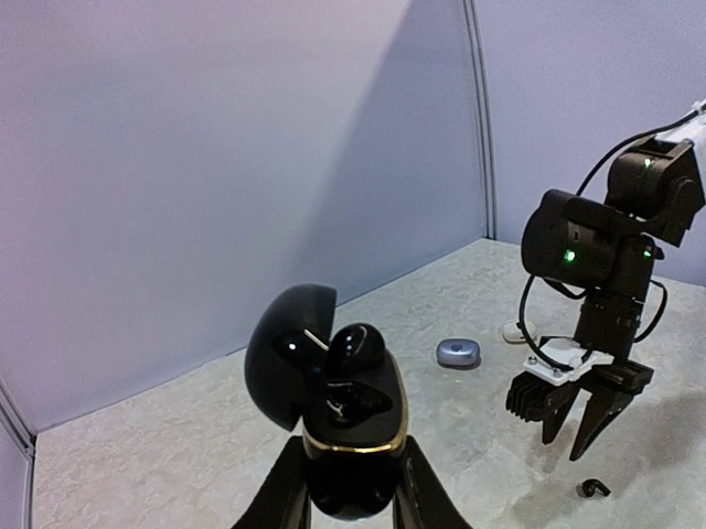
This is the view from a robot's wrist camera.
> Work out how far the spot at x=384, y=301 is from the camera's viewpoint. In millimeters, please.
about 729 millimeters
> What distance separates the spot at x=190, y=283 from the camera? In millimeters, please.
about 572 millimeters
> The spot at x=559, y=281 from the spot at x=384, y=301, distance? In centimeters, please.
about 48.6 centimeters
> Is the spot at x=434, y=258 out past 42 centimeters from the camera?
yes
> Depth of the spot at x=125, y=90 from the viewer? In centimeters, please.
about 44.9 centimeters
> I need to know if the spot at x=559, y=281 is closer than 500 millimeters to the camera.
yes
